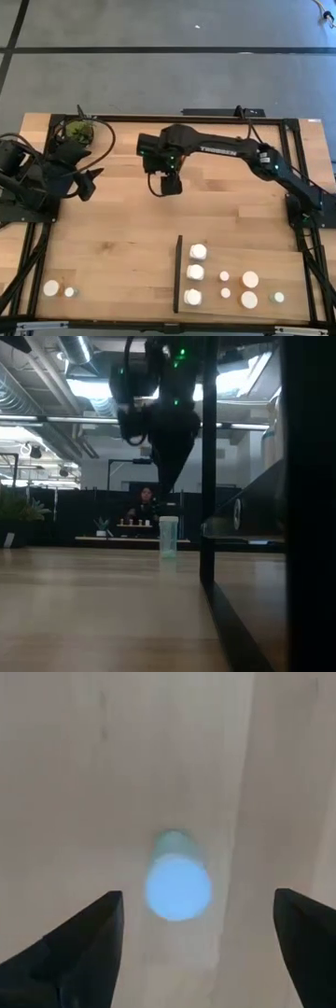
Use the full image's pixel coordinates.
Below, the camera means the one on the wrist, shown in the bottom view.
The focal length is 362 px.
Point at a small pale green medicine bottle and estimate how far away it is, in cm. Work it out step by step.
Position in the image: (177, 886)
Endpoints: (147, 875), (207, 875)
Size in pixels = 207 − 147 = 60 px
Actual size ≈ 2.3 cm
Depth = focal length × actual size ÷ size in pixels = 362 × 2.3 ÷ 60 = 13.9 cm
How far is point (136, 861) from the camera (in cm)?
20.4
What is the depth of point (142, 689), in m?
0.182
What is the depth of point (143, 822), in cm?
19.9
